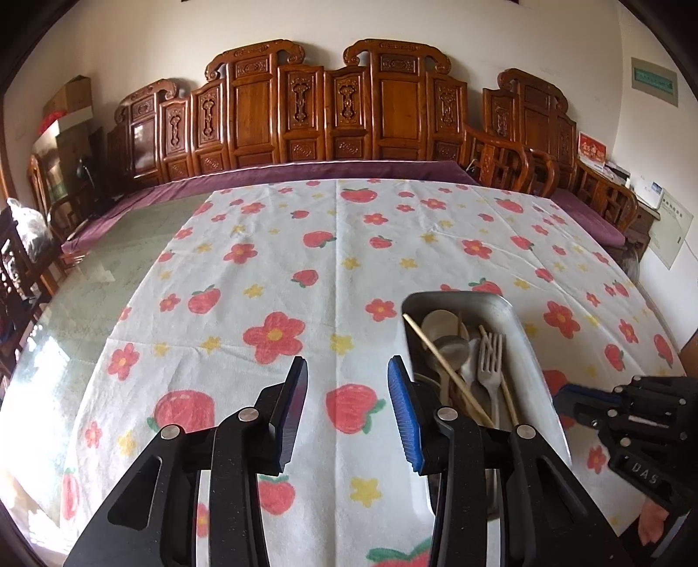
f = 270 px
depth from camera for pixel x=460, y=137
~106.8 centimeters.
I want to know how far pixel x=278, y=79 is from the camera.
~92.3 centimeters.
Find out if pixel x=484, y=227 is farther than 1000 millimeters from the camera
Nope.
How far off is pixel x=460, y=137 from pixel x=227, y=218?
~116.9 centimeters.
